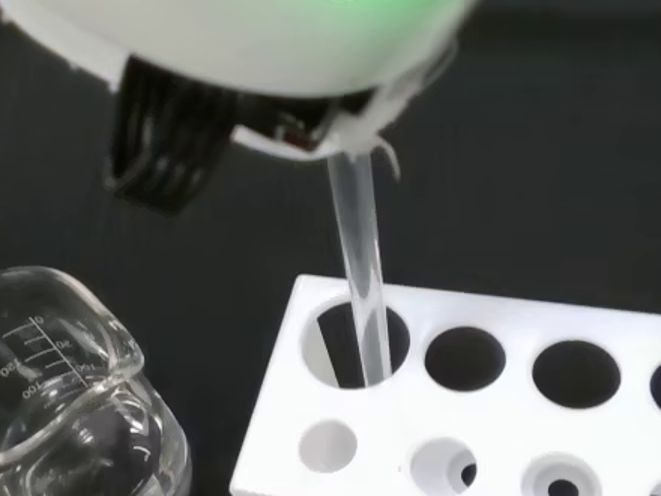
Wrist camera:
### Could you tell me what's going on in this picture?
A clear tube hanging from a white device reaches toward a hole in a white rack on a dark surface, with clear glassware at the lower left.

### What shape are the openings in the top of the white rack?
They are round.

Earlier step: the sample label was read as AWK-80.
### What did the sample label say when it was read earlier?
AWK-80

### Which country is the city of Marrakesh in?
Marrakesh is in Morocco.

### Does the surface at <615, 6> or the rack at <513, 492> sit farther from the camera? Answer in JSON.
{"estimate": "surface at <615, 6>"}

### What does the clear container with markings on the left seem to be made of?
It seems to be made of clear glass.

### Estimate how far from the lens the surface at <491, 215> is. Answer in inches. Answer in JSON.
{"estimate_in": 15.3}

